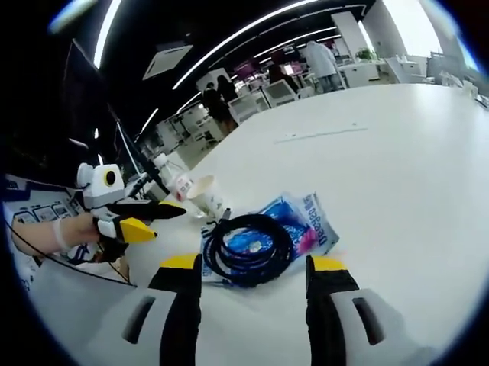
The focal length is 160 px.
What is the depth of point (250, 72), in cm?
283.5
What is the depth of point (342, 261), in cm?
15.6
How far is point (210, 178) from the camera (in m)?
0.33
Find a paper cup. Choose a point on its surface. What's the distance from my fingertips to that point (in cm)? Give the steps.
Where the fingertips would meet: at (265, 251), depth ≈ 12.8 cm
Paper cup: at (204, 194), depth ≈ 29.0 cm
Forward = object depth - fingertip depth = 29.0 - 12.8 = 16.2 cm
Right of the fingertips ≈ -10.0 cm
Down from the fingertips ≈ -3.8 cm
Straight-line distance = √(forward² + right² + down²) = √(16.2² + (-10.0)² + (-3.8)²) = 19.4 cm
